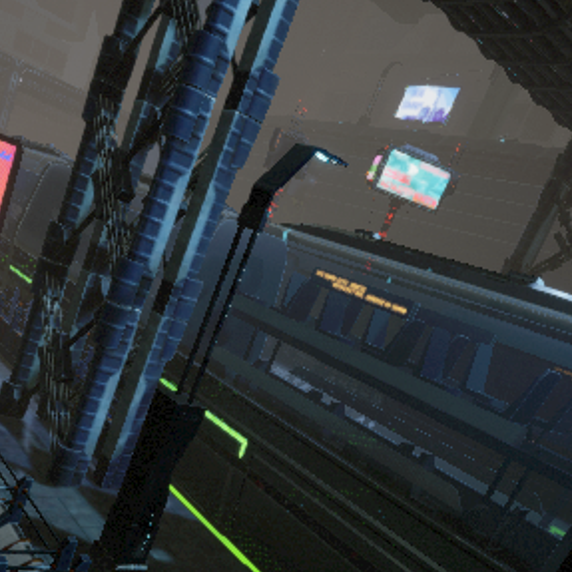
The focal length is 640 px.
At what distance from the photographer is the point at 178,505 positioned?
10.4 metres

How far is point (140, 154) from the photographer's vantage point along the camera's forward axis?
11518 mm

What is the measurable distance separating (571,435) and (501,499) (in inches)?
208

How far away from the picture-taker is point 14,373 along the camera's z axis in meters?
10.9

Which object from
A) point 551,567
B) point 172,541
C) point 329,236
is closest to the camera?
point 551,567

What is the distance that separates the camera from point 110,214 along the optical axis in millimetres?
9859

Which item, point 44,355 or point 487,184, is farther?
point 487,184

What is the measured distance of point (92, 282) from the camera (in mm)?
11464

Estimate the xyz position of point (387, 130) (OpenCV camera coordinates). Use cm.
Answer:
(566, -900, 4412)

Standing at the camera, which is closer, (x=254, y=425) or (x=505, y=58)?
(x=254, y=425)

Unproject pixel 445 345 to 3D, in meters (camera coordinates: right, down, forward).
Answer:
(2.10, 0.91, 9.40)

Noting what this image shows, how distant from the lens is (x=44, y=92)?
186 ft

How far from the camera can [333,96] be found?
2720 inches

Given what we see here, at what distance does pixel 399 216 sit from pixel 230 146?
104 feet

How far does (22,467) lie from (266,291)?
642 cm

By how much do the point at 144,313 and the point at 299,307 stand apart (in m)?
4.46

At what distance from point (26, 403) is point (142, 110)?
556cm

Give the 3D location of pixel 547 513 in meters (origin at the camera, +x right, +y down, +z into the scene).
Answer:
(5.13, 4.66, 13.45)

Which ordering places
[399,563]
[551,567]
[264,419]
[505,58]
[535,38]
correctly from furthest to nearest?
1. [505,58]
2. [535,38]
3. [264,419]
4. [399,563]
5. [551,567]

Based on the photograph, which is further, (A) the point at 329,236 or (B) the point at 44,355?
(A) the point at 329,236

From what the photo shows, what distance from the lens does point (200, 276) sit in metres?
12.6

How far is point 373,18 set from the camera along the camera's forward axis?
2710 inches

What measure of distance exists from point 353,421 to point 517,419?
4.18 m
